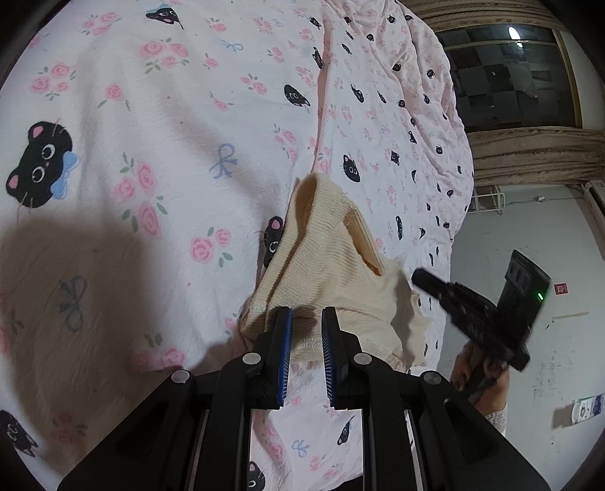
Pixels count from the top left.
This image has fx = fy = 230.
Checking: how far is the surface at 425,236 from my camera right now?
457 mm
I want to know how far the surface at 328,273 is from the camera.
151 mm
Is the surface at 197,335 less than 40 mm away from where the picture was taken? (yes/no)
no
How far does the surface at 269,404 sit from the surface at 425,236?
487 mm
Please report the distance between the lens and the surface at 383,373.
71 mm
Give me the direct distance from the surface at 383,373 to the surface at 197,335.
75 mm
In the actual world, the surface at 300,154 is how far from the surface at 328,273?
85 mm
